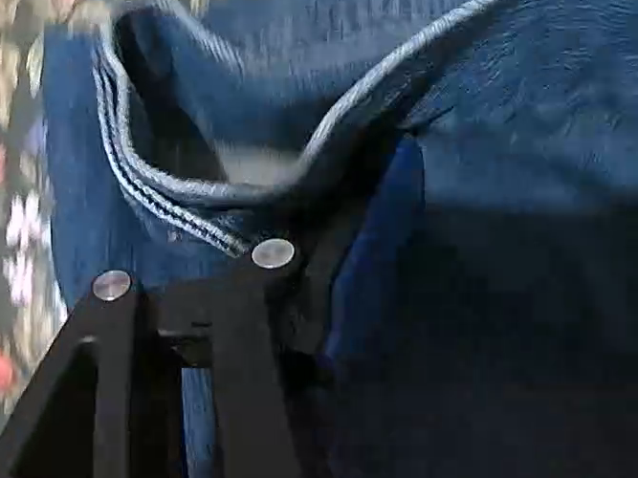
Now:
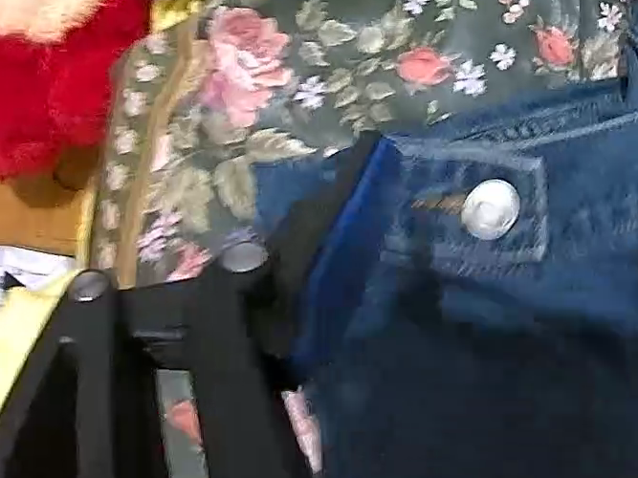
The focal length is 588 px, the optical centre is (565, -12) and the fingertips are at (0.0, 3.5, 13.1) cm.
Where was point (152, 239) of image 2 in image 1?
out of view
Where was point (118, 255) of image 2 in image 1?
out of view
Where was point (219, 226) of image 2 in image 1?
[19, 116]
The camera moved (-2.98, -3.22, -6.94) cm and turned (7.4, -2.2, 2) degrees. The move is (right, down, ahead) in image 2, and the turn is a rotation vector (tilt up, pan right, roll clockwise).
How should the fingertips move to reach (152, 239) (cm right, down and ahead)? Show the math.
In image 1: out of view, so can't triangulate
Estimated depth ~ 18.2 cm
Right of the camera ~ -17.1 cm
Down from the camera ~ 10.4 cm
From the fingertips = (right, down, depth) - fingertips = (-17.1, 10.4, 18.2) - (0.0, 3.5, 13.1) = (-17.1, 6.9, 5.1) cm
Between the fingers? no
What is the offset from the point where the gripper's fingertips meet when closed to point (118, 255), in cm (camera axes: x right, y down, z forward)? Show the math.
In image 1: out of view, so can't triangulate
Estimated depth ~ 17.8 cm
Right of the camera ~ -19.3 cm
Down from the camera ~ 11.5 cm
From the fingertips = (right, down, depth) - fingertips = (-19.3, 11.5, 17.8) - (0.0, 3.5, 13.1) = (-19.3, 8.0, 4.7) cm
Between the fingers? no
